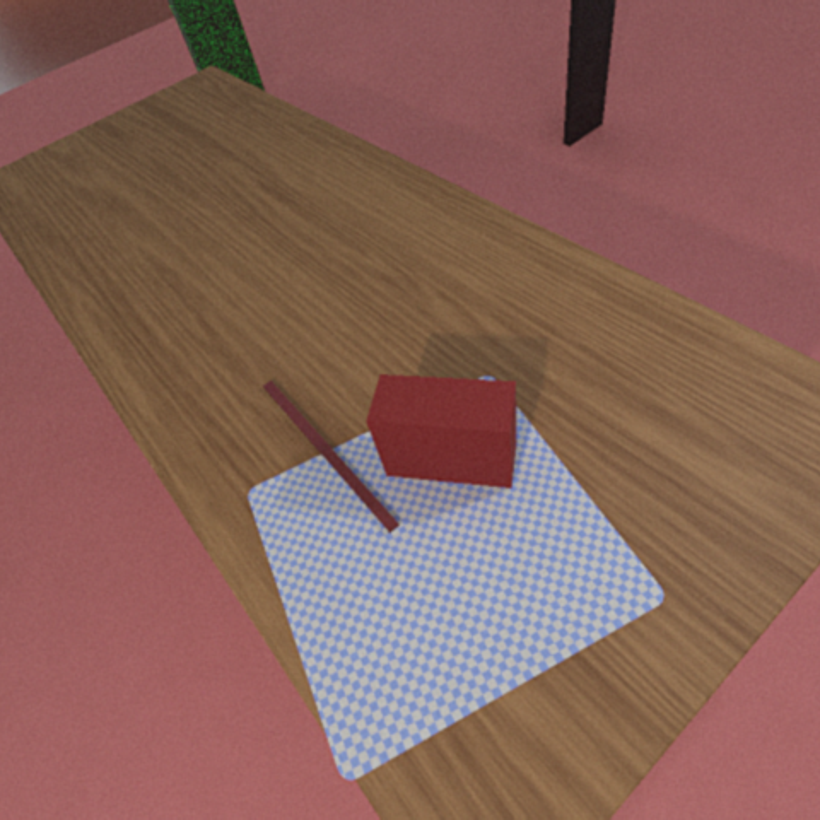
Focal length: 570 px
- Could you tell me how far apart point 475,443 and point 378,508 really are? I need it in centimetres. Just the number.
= 14.2
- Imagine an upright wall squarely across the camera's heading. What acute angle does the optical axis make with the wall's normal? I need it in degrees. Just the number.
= 52
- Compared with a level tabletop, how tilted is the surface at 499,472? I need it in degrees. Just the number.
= 90
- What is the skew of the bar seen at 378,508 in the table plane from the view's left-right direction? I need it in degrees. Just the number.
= 52
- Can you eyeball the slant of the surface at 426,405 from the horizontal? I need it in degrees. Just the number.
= 0
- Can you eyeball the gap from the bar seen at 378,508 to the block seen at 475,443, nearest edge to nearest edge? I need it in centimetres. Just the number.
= 2.7
